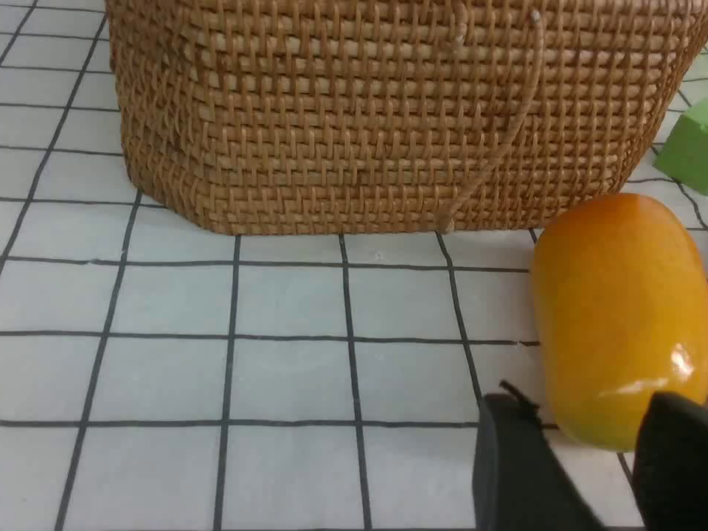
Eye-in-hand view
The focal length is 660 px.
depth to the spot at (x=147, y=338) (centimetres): 26.2
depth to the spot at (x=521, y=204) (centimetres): 32.8
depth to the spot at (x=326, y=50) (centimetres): 25.4
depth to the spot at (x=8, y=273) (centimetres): 27.6
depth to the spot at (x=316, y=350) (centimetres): 26.9
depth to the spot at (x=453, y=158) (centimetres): 30.1
